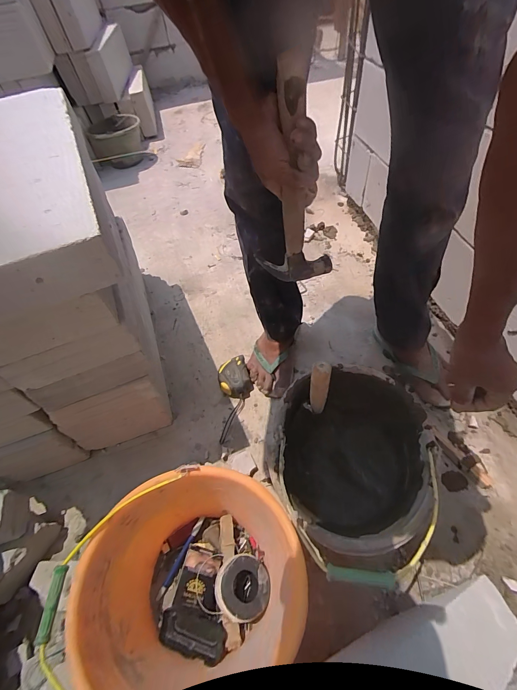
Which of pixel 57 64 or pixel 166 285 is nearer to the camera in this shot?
pixel 166 285

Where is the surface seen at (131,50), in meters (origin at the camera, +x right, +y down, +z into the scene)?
(-0.738, -1.717, 1.847)

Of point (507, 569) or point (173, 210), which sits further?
point (173, 210)

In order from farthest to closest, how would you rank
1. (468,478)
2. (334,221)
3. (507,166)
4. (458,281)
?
(334,221)
(458,281)
(468,478)
(507,166)

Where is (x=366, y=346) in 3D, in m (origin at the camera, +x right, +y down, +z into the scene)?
(0.285, 0.004, 0.839)

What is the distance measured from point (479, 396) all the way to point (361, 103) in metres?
0.984

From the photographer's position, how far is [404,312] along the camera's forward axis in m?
0.670

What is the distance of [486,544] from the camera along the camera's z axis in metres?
0.579

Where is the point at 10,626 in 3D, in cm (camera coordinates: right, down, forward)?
(-42.1, 47.8, 53.9)

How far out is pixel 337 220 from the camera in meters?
1.179

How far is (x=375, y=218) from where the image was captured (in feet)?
3.551

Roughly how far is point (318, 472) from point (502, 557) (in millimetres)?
350

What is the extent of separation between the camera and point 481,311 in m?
0.378

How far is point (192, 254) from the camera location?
1124mm

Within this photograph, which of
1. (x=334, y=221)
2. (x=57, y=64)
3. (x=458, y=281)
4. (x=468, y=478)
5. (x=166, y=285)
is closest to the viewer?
(x=468, y=478)

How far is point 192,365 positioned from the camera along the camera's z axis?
2.819 feet

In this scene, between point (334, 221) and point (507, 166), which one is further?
point (334, 221)

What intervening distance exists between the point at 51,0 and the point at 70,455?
1694mm

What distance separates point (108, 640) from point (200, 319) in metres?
0.711

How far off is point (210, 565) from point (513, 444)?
2.184 feet

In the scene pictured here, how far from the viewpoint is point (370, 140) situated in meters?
0.994

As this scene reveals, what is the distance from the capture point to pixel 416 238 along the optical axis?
528 mm

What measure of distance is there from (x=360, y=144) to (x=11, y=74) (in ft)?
4.296
